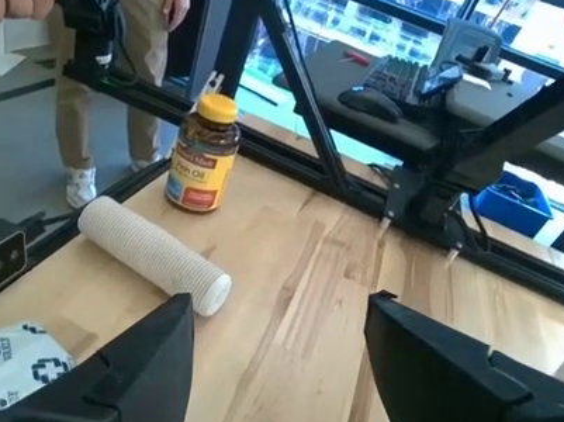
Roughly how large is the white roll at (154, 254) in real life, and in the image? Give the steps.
Actual size ≈ 16.8 cm
Endpoints: (85, 207), (223, 301)
Size in pixels = √((223 − 85)² + (301 − 207)²) = 167 px
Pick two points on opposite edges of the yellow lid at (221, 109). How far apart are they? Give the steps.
Actual size ≈ 4.5 cm
Endpoints: (197, 109), (236, 109)
Size in pixels = 236 − 197 = 39 px
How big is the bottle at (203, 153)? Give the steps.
Actual size ≈ 14.1 cm
Endpoints: (186, 208), (223, 94)
Size in pixels = √((223 − 186)² + (208 − 94)²) = 120 px
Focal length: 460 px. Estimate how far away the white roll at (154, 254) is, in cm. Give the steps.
Depth = focal length × actual size / size in pixels = 460 × 16.8 / 167 = 46.3 cm
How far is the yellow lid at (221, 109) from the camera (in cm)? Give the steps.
Depth = focal length × actual size / size in pixels = 460 × 4.5 / 39 = 53.1 cm
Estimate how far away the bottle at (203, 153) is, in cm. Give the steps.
Depth = focal length × actual size / size in pixels = 460 × 14.1 / 120 = 54.0 cm
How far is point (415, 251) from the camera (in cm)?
65.1
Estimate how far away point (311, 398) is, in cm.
39.8
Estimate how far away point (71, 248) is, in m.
0.455
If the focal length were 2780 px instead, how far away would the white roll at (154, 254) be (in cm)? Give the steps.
Depth = focal length × actual size / size in pixels = 2780 × 16.8 / 167 = 279.7 cm
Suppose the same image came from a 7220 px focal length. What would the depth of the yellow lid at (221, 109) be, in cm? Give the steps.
Depth = focal length × actual size / size in pixels = 7220 × 4.5 / 39 = 833.1 cm
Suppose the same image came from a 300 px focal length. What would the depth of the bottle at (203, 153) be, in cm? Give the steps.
Depth = focal length × actual size / size in pixels = 300 × 14.1 / 120 = 35.2 cm
